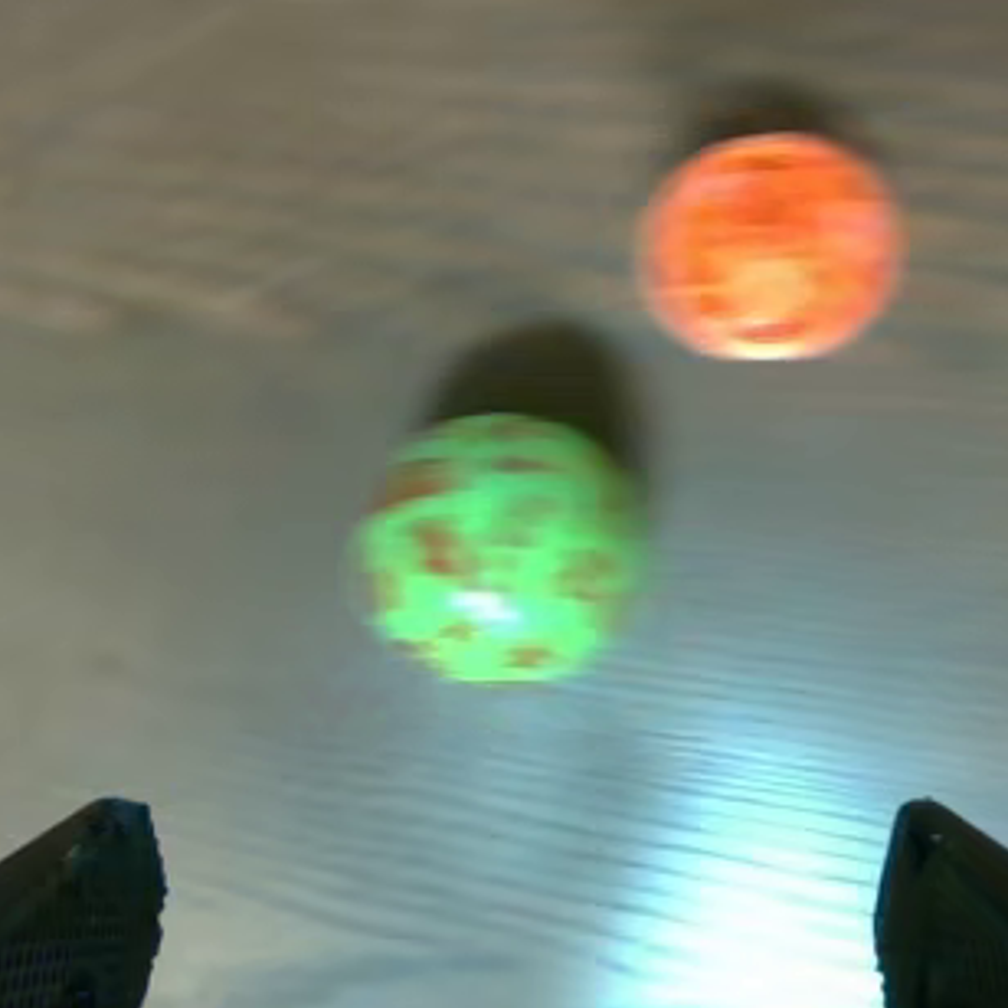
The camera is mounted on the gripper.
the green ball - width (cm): 6.2
